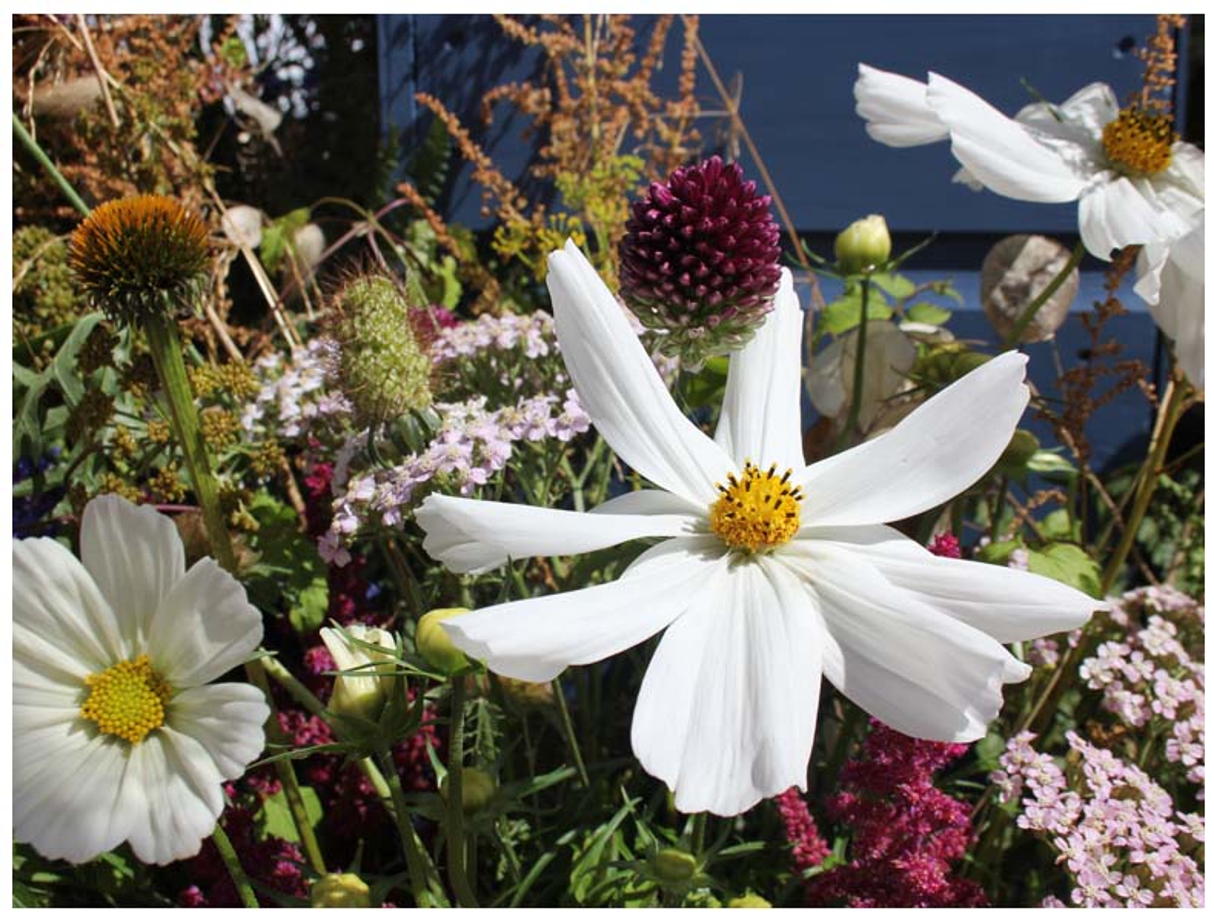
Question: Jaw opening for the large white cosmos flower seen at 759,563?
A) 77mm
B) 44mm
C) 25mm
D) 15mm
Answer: A

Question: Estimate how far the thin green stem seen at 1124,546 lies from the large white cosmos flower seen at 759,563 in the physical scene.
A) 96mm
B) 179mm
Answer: A

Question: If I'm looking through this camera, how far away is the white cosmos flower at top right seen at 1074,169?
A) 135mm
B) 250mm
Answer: B

